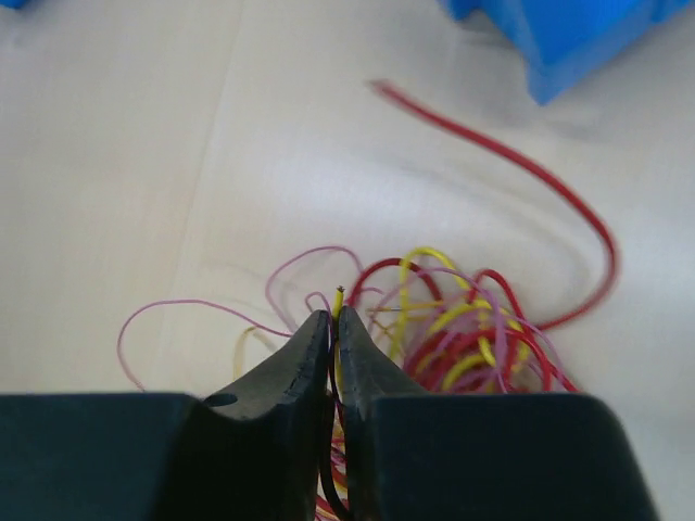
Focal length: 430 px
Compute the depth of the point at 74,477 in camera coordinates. 0.030 meters from the camera.
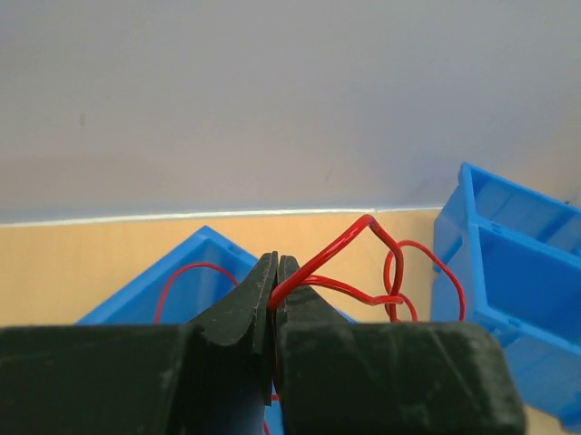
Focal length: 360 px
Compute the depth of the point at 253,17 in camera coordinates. 0.330 meters from the camera.
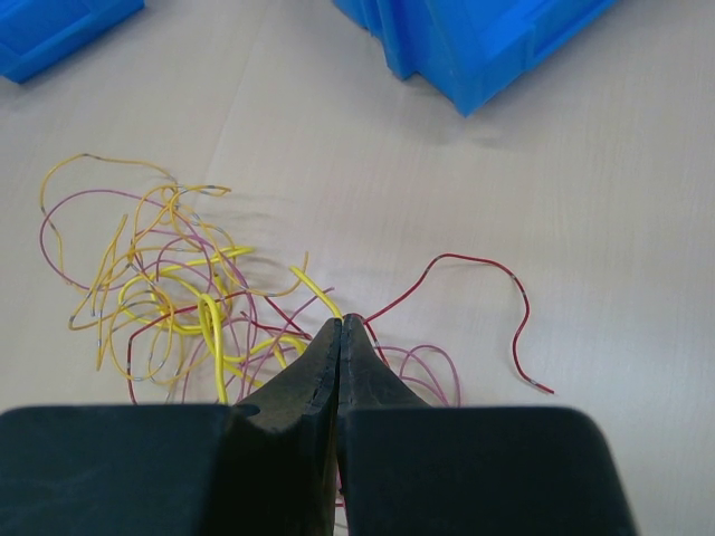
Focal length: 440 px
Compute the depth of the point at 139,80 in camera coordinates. 0.329 meters from the camera.
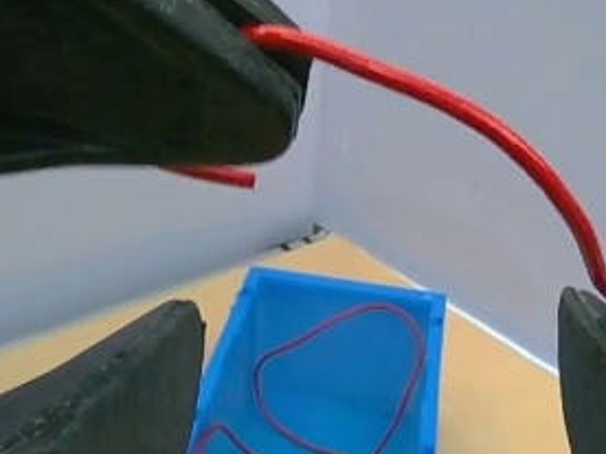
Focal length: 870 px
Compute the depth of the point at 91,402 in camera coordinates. 0.103 meters from the camera.
